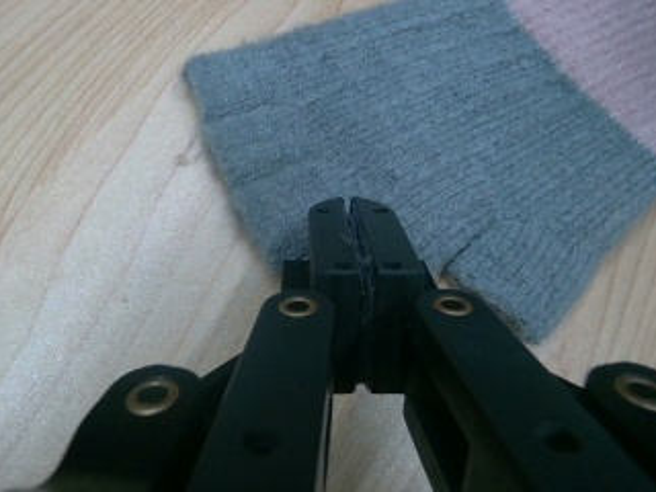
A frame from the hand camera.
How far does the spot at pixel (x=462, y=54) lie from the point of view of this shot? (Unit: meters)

Somewhere near 0.138 m.

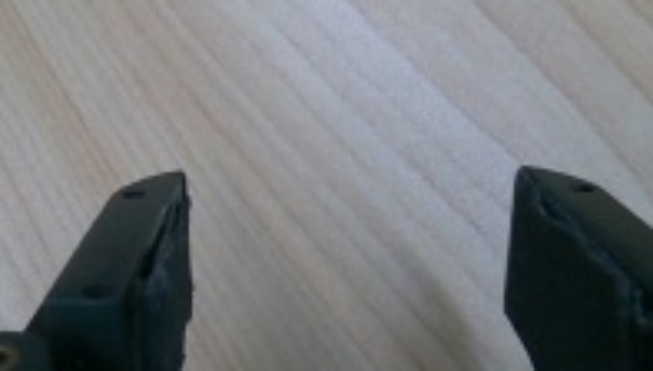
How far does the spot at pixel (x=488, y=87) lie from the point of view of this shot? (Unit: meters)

Somewhere near 0.139 m.

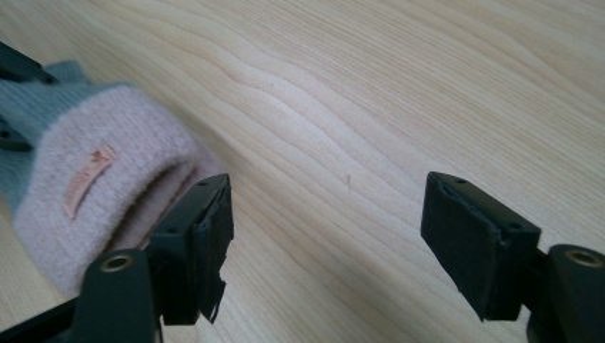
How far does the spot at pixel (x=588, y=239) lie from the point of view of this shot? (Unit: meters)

Somewhere near 0.138 m.

